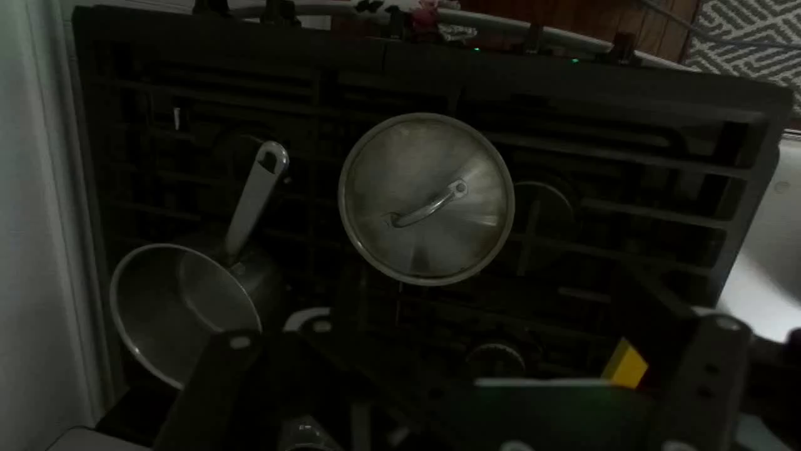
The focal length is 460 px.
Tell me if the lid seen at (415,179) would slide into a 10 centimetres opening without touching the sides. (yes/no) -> no
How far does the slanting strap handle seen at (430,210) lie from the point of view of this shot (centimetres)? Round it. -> 47
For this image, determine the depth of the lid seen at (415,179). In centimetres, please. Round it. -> 50
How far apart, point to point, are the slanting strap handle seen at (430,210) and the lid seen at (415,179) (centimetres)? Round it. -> 5
